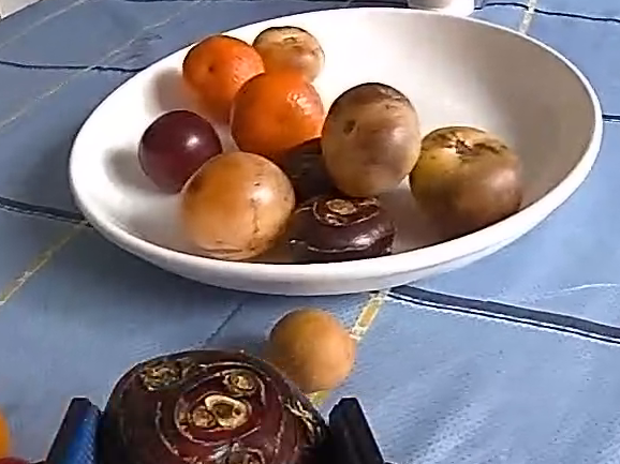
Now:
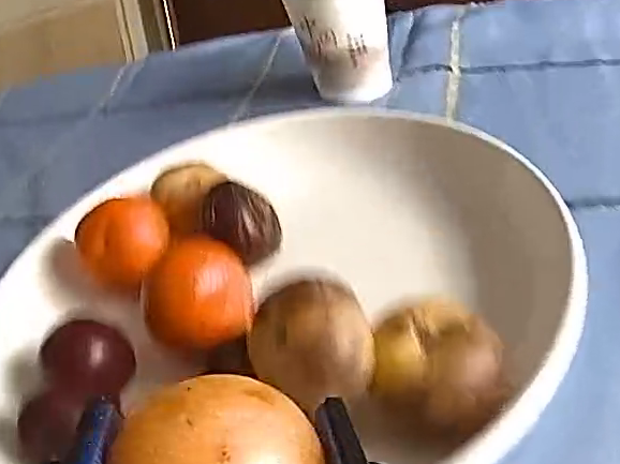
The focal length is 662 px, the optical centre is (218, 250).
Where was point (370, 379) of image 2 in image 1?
[413, 168]
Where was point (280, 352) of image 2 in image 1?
[347, 135]
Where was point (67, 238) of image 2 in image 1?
[173, 67]
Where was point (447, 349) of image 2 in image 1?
[479, 160]
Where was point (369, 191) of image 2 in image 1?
[437, 76]
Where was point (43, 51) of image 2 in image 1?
out of view
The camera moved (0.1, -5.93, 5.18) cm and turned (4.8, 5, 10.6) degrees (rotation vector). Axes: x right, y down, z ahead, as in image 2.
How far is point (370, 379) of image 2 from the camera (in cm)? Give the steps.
In image 1: (413, 168)
Lens distortion: too large to triangulate
Depth by eye ≈ 19.7 cm
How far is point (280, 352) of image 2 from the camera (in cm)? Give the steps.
In image 1: (347, 135)
Lens distortion: small
With the camera's turn undone = (347, 135) rotated by (-4.8, -5, -10.6) degrees = (269, 176)
Parallax in y = 176 − 352 = -176 px
Pixels from centre = 176 − 250 = -74 px
Depth = (focal length × move down − pixels from centre × move ahead) ÷ parallax = (662 × (-5.93) − (-74) × 5.18) ÷ (-176) = (-3925.66 − (-383.32)) ÷ (-176) = -3542.34 ÷ (-176) = 20.1 cm
